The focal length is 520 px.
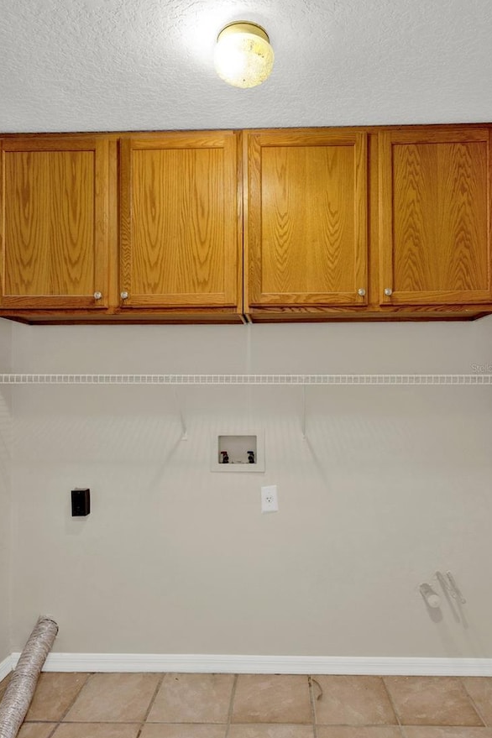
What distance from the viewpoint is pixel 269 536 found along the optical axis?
8.23 feet

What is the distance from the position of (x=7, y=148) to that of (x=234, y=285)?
3.67 ft

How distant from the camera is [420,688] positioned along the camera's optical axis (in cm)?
232

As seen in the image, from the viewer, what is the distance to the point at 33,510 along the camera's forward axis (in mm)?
2558

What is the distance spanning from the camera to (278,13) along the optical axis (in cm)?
151

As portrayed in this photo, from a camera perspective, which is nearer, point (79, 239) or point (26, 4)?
point (26, 4)

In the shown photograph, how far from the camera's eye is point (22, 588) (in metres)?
2.54

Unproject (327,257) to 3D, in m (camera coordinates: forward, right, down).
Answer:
(2.14, 0.34, -0.46)

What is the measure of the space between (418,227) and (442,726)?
1.98m

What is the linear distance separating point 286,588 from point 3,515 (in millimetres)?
1392

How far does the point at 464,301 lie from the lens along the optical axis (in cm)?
211

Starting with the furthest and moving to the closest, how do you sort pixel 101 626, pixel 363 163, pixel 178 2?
pixel 101 626 → pixel 363 163 → pixel 178 2

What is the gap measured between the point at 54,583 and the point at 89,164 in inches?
76.7

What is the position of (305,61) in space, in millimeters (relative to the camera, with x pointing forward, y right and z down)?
(1748, 198, -1030)

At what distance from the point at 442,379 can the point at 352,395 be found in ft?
1.38

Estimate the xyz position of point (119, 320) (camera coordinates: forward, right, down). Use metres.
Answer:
(2.46, -0.59, -0.23)

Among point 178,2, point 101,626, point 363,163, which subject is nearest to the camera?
point 178,2

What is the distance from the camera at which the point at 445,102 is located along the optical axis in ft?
6.53

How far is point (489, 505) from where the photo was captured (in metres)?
2.47

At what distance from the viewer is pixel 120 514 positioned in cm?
254

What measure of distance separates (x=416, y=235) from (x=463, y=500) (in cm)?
127

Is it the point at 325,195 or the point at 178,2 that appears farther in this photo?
the point at 325,195

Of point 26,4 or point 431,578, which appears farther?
point 431,578
